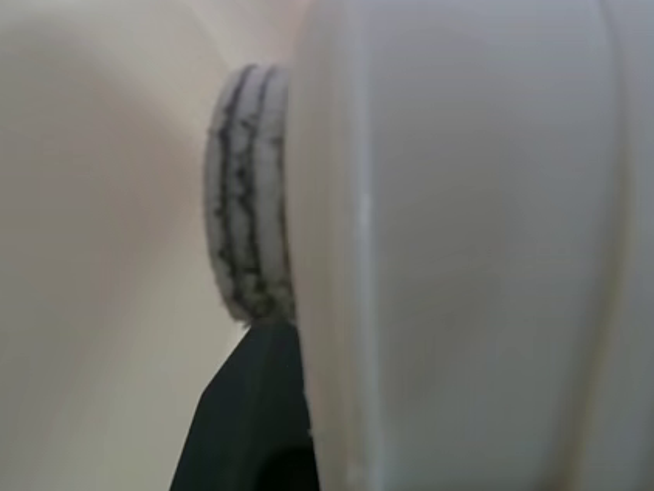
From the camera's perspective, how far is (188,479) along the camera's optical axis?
63 millimetres

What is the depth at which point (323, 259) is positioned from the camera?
0.056 m

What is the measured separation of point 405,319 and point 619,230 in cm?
2.1

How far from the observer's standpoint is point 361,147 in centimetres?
5.3

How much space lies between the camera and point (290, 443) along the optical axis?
0.065 m

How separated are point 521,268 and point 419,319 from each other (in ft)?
0.034

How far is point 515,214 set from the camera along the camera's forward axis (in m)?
0.053

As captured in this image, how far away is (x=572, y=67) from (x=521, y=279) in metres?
0.020

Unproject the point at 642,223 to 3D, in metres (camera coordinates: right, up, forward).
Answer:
(0.028, 0.002, 0.052)

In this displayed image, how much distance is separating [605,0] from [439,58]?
0.018m

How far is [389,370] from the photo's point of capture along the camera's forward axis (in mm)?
57

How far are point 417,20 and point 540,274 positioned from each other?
2.6 cm

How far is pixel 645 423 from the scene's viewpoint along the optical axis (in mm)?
58

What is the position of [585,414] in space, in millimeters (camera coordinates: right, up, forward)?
(25, -17, 58)

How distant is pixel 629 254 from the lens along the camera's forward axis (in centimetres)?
5.3

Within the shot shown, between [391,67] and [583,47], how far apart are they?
1.8 cm

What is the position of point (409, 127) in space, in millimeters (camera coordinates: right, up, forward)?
(7, 10, 53)

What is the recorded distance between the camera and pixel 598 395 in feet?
0.188
